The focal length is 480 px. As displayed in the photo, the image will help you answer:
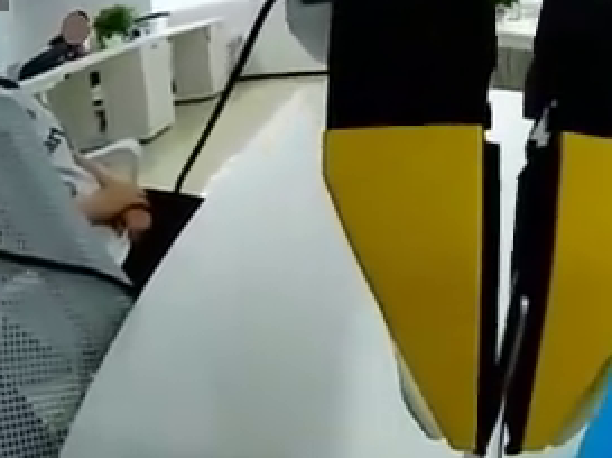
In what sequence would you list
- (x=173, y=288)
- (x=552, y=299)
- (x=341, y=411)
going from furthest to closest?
(x=173, y=288), (x=341, y=411), (x=552, y=299)

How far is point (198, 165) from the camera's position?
2752mm

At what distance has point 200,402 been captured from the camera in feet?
0.673

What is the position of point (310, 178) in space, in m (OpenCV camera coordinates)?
(0.003, -0.044, 0.416)

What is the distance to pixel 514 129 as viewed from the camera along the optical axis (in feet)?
1.704

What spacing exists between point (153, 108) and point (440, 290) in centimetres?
366.2

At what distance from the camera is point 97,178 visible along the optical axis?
2.907 feet

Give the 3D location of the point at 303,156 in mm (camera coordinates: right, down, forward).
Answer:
(-5, -71, 467)

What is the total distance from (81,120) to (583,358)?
13.392 ft

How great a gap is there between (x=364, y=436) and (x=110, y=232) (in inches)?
29.86

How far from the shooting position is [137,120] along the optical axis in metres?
3.388

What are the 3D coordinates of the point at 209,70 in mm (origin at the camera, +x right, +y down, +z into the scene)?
(-933, -1414, 4068)

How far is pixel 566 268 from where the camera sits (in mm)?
53

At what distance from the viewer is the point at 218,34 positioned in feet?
13.500

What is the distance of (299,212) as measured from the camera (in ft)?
1.177

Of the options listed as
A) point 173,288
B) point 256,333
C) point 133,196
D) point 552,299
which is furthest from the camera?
point 133,196

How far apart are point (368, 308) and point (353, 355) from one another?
0.037 m

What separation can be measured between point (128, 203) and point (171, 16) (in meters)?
4.324

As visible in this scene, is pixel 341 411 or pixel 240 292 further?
pixel 240 292

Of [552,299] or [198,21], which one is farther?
[198,21]

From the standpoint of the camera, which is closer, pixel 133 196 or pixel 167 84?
pixel 133 196

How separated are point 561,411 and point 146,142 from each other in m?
3.667

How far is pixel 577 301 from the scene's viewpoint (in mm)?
53
